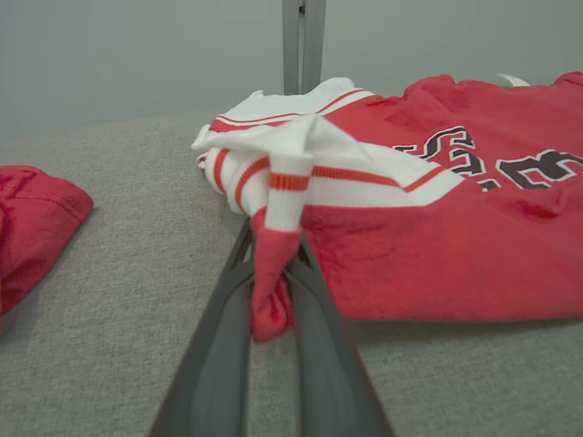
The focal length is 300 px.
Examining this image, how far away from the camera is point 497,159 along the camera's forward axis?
0.227 metres

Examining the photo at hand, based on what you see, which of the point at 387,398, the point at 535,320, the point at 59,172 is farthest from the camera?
the point at 59,172

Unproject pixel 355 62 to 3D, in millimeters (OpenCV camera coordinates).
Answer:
(133, -326, 624)

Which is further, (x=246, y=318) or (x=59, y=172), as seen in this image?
(x=59, y=172)

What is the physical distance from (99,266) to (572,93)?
18.15 inches

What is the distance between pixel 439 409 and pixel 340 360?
91 millimetres

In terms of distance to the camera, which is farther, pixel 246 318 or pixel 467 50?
pixel 467 50

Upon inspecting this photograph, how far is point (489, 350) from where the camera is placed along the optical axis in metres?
0.138

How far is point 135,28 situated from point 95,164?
1.320ft

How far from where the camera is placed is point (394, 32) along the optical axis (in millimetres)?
600

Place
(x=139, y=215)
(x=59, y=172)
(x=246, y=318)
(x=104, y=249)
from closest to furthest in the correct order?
1. (x=246, y=318)
2. (x=104, y=249)
3. (x=139, y=215)
4. (x=59, y=172)

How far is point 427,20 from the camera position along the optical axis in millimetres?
599

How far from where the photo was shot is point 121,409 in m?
0.115

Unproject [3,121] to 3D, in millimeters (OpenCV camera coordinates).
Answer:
(-583, -196, 525)

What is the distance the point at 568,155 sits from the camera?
0.751 feet

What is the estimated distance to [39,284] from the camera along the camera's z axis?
0.496ft

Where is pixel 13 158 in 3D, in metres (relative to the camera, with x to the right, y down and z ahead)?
(-0.269, -0.058, 0.255)

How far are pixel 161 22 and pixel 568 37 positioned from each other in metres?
0.904

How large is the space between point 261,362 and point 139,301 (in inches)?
2.76

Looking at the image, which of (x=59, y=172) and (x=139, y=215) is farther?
(x=59, y=172)

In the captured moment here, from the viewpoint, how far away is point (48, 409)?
0.370 ft

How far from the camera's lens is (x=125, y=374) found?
0.124m

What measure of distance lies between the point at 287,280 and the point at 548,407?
0.415 ft
